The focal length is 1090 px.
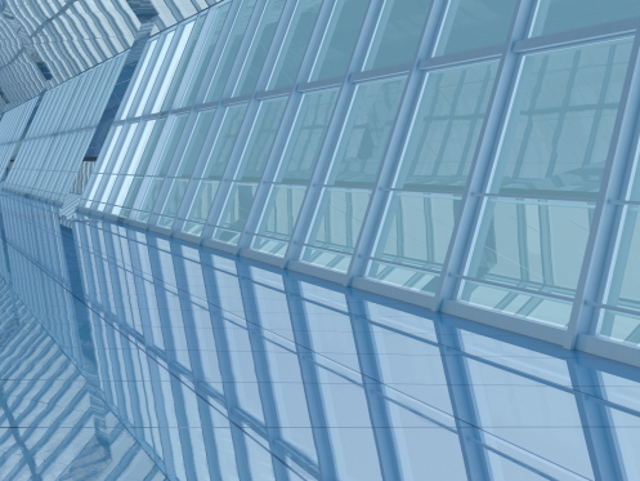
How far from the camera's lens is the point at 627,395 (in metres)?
6.12

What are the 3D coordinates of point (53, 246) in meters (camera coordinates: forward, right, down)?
(14.41, -3.31, 0.06)

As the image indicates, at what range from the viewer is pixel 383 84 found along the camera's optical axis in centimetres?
3337

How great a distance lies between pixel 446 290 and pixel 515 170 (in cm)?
2807

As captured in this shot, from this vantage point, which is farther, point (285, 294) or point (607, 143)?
point (607, 143)

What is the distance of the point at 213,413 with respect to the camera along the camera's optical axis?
4.90m

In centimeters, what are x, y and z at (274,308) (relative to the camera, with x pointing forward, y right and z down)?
(901, -34, 47)

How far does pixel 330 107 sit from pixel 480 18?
7952 millimetres

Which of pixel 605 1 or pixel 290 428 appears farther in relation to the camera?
pixel 605 1

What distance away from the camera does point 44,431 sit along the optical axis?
14.3ft

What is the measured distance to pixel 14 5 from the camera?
750 inches

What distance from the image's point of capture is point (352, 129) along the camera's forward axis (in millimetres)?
32218

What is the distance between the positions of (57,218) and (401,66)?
1276 centimetres

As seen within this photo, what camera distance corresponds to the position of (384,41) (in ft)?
112

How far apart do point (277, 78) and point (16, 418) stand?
29131 mm

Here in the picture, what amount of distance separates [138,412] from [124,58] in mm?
28697

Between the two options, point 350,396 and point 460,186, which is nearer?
point 350,396

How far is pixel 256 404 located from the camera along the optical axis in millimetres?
5156

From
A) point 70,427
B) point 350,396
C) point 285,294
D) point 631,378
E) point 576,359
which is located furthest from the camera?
point 285,294

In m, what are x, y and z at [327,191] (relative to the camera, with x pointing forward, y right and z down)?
(31.36, 0.22, -1.31)

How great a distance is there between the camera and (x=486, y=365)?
680 centimetres

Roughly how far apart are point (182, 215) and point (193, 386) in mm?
13814

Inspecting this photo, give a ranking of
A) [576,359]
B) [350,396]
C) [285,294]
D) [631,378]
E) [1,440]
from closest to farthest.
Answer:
[1,440] → [350,396] → [631,378] → [576,359] → [285,294]
